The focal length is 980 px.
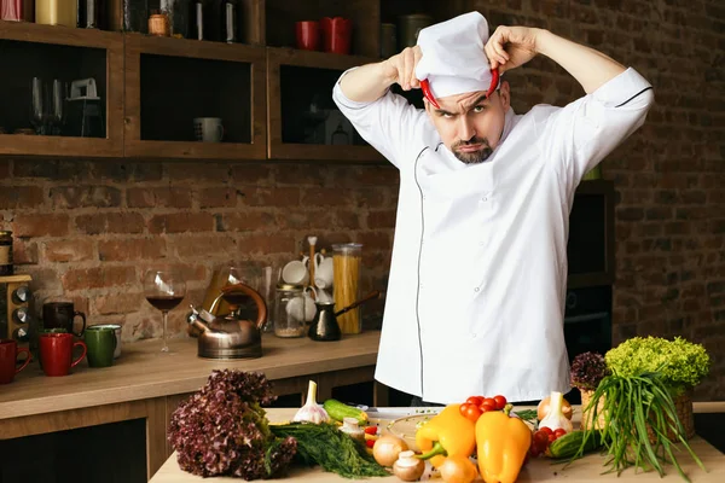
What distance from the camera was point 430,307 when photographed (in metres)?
2.68

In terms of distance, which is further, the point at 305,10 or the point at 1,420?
the point at 305,10

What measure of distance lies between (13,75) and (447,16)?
1.99 metres

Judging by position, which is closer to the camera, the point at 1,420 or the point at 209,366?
the point at 1,420

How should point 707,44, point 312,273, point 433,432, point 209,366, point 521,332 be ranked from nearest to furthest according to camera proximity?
point 433,432, point 521,332, point 209,366, point 312,273, point 707,44

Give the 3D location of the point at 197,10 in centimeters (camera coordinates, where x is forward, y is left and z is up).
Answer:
(342, 58, 81)

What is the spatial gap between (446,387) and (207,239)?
4.77 ft

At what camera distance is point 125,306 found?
3555 millimetres

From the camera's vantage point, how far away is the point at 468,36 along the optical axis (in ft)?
8.36

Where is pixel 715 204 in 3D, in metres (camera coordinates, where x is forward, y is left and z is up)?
(5.67, -2.05, 0.21)

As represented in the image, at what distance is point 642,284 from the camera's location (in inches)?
206

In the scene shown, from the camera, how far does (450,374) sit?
2641 millimetres

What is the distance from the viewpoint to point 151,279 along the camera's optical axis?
3586mm

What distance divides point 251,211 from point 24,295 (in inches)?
40.4

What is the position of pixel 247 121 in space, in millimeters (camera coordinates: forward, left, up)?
(3494, 413, 430)

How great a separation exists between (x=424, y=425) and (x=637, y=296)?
143 inches

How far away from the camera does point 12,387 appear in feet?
9.31

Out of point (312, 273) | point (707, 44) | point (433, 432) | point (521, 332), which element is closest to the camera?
point (433, 432)

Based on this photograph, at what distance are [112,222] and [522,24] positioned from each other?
2186mm

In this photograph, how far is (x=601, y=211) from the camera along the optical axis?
4.50 m

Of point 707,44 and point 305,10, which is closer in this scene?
point 305,10

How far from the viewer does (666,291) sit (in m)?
5.36

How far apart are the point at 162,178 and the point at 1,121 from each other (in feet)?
2.52
